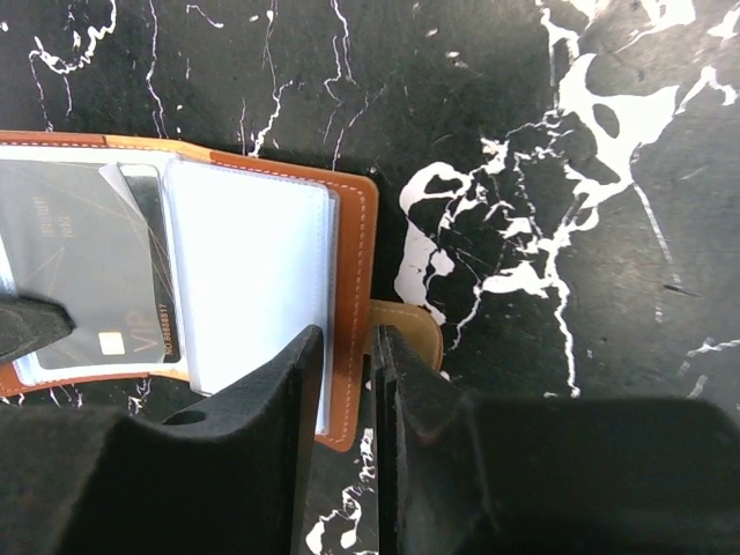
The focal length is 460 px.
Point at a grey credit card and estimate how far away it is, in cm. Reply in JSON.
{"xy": [83, 236], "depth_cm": 15.9}
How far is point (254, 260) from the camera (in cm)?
15.1
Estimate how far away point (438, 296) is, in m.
0.149
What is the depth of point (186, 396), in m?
0.211
